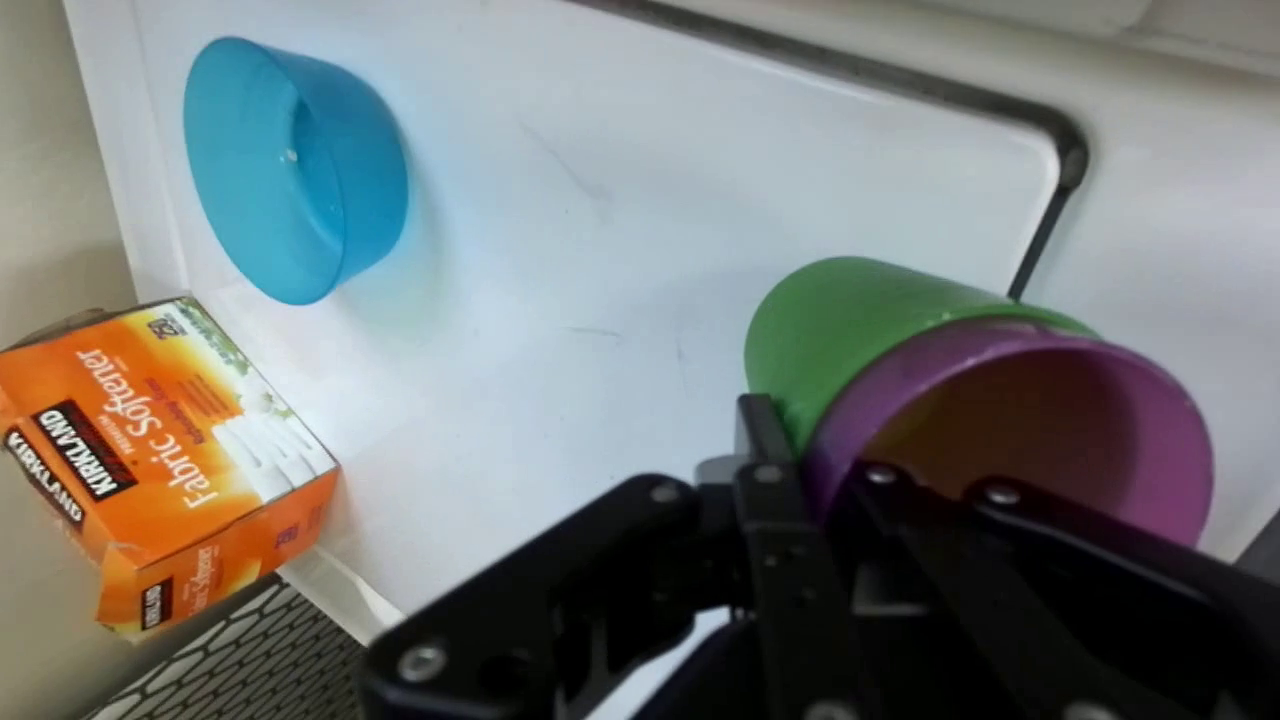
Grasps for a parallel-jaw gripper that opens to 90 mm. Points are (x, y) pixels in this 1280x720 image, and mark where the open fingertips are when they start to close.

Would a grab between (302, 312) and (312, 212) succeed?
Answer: Yes

